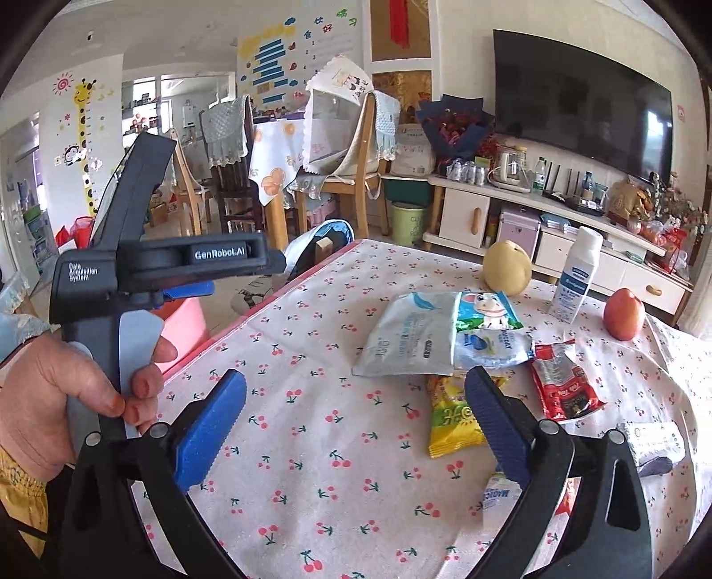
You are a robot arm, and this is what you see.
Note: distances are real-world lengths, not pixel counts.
How far are the point at [334, 74] and the point at [211, 212] from each other?
Answer: 72.9 in
I want to know how far the point at [334, 74] is from the camera.
Answer: 39.5 in
Tell me the distance between the point at [572, 386] and the point at [175, 442].
Answer: 12.1 in
Which is more close to camera, the point at [298, 368] or the point at [175, 442]?
Answer: the point at [175, 442]
I need to know which is nearer the camera, the point at [211, 212] or the point at [572, 386].
Answer: the point at [572, 386]
in the picture how much farther away the point at [324, 267] is than the point at [359, 515]
Answer: 12.1 in
